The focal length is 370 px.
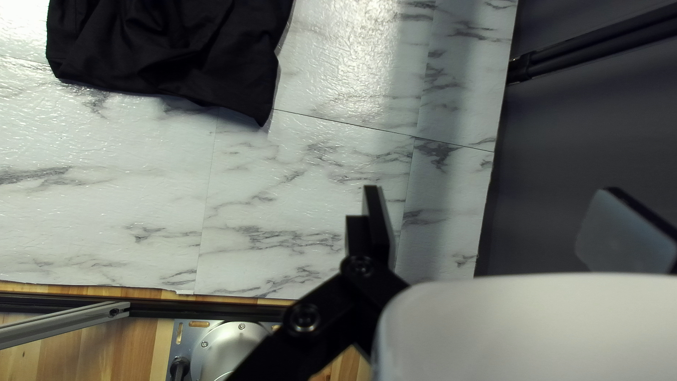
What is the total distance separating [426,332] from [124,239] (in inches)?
20.27

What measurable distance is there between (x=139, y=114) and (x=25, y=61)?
0.14 metres

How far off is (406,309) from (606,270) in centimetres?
10.4

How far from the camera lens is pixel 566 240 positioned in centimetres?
53.4

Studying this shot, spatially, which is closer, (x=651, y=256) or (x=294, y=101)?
(x=651, y=256)

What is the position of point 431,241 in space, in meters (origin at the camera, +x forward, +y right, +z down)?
(0.624, 0.174, 0.082)

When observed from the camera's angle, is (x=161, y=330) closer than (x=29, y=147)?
No

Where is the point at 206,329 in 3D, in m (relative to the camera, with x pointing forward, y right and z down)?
(0.535, -0.175, 0.197)

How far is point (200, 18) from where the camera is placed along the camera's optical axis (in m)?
0.48

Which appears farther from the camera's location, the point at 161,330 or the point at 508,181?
the point at 508,181

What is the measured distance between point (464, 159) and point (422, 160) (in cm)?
8.0

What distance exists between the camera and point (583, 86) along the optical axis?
1.736 feet

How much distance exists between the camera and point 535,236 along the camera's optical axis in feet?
1.91

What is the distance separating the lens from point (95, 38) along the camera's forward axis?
0.45 metres

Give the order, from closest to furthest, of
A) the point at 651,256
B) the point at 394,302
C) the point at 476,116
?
the point at 394,302
the point at 651,256
the point at 476,116

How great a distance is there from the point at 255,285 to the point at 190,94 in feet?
0.92

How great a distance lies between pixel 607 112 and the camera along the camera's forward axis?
49.6cm

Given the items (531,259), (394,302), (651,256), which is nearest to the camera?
(394,302)

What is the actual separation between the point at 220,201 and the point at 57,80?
24.7 cm

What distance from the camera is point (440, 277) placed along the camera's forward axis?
63.3 centimetres

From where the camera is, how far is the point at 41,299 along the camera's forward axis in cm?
46.9

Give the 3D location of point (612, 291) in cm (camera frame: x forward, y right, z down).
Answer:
(7.6, 5.8, 2.0)

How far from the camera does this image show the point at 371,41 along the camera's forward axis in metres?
0.57
